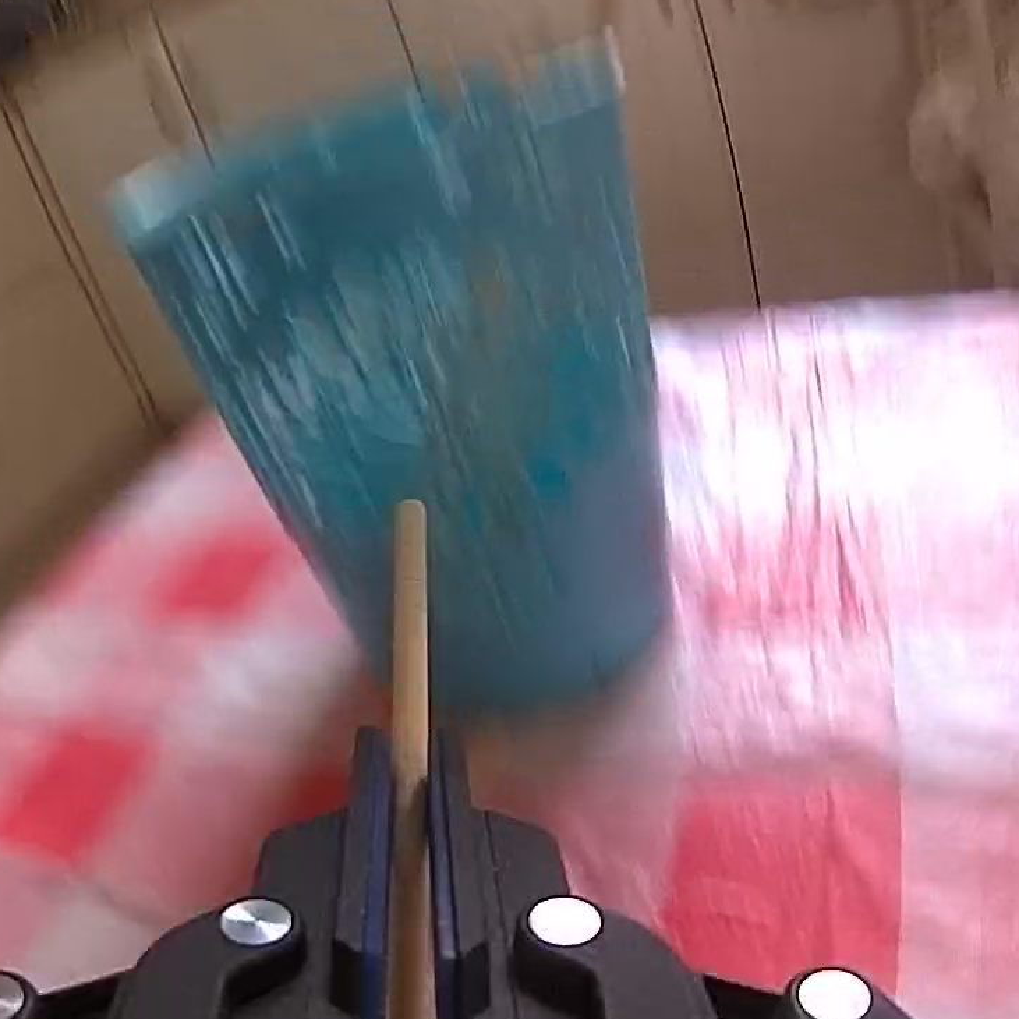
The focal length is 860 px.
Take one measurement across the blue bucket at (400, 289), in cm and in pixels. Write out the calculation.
True size ~ 9.9 cm
Edge pixels: (243, 452), (650, 352)
Size in pixels = sqrt((650 - 243)**2 + (452 - 352)**2) = 419 px
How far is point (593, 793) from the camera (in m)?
0.207
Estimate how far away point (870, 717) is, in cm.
19.3
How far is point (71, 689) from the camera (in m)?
0.312
